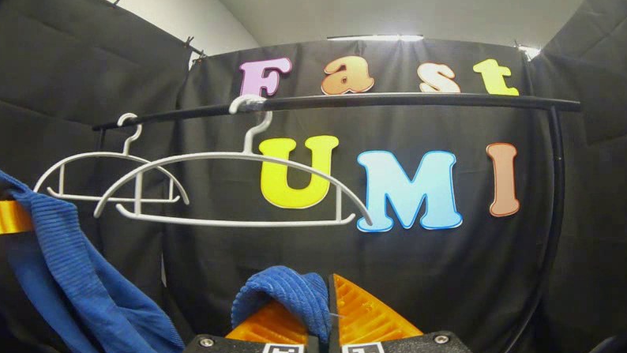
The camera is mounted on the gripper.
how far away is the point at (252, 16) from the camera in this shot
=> 212.1 cm
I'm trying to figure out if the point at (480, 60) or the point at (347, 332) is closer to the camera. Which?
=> The point at (347, 332)
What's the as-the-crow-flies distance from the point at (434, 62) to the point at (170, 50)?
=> 135.9 cm
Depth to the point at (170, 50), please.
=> 107.9 cm
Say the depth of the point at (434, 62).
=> 90.1 cm
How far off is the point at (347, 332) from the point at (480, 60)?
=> 124.2 cm
